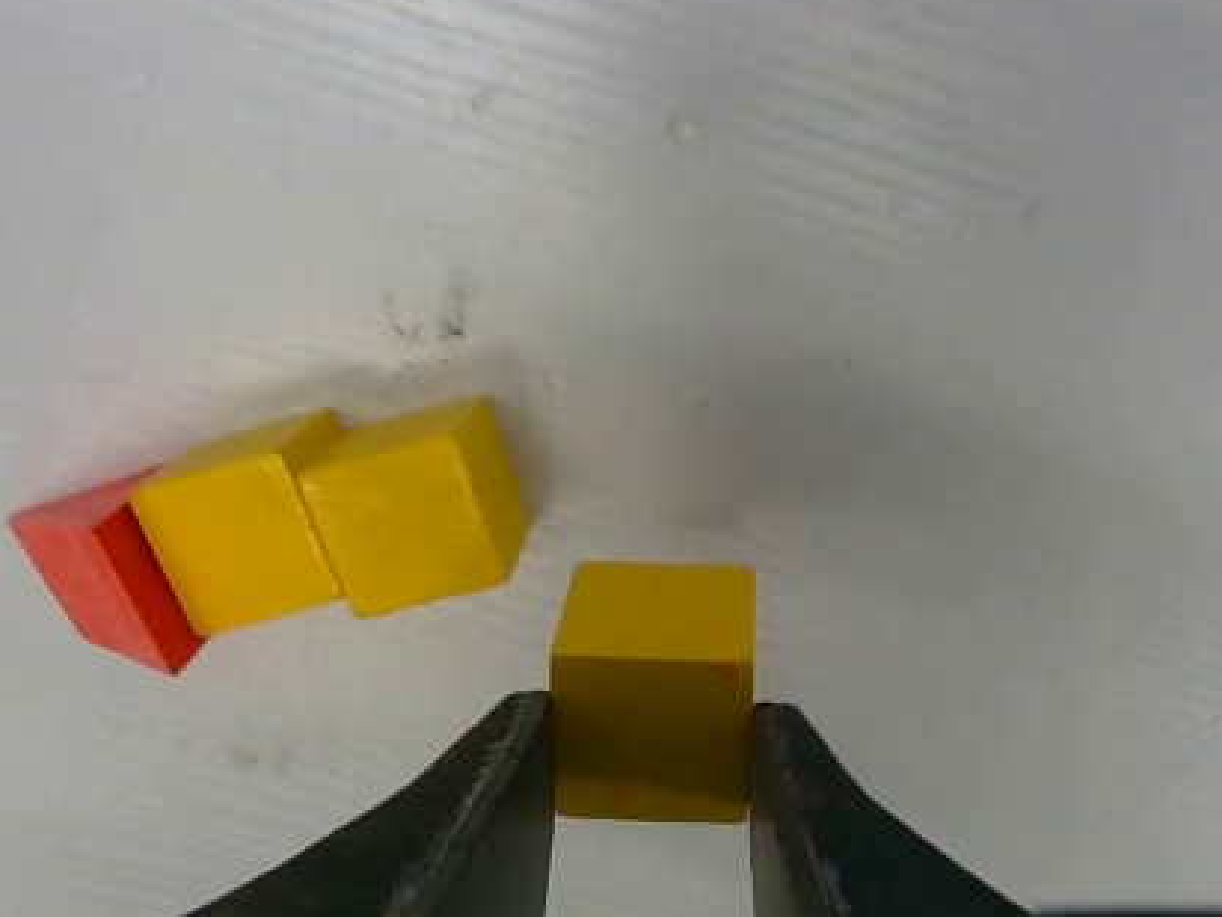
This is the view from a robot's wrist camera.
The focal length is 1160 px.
The yellow block at <416, 500>: which way does the yellow cube at <654, 654> have to move to get there, right or left?
left
With the yellow block at <416, 500> as the fixed target, is the yellow cube at <654, 654> moved down or up in the image?
up
is the yellow cube at <654, 654> more than 2 inches across
no
